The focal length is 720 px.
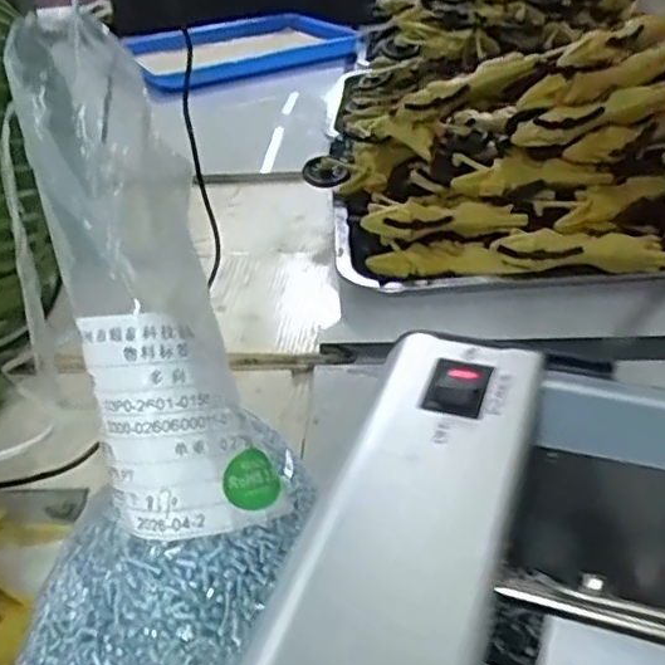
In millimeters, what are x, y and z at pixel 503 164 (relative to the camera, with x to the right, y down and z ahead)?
(118, -116, 503)

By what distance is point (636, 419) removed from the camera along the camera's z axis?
188mm

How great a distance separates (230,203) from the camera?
0.661m

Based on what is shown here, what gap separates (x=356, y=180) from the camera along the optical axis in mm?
571

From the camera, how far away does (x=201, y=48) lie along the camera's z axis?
1.128 meters

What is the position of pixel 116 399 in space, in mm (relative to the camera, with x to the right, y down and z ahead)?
(-67, 21, 224)

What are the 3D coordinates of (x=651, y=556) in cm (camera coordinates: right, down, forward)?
(9.1, 6.4, 20.6)

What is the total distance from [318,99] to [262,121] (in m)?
0.086

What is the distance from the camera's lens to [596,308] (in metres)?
0.454

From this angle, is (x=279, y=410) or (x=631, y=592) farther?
(x=279, y=410)

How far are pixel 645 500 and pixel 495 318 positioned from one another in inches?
10.22

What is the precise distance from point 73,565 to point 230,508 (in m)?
0.075

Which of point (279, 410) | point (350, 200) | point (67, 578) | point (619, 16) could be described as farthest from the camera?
point (619, 16)

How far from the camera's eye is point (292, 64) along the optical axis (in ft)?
3.303

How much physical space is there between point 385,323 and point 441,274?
56 millimetres

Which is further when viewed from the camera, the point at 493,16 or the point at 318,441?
the point at 493,16

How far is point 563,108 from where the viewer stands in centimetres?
49.2

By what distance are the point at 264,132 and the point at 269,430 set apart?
817mm

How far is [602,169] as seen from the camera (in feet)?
1.641

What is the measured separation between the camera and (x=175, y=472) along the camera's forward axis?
223mm

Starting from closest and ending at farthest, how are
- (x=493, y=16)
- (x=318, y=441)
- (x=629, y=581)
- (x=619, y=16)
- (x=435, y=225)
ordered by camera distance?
(x=629, y=581), (x=318, y=441), (x=435, y=225), (x=493, y=16), (x=619, y=16)

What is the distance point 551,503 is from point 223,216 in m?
0.487

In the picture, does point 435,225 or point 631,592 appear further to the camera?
point 435,225
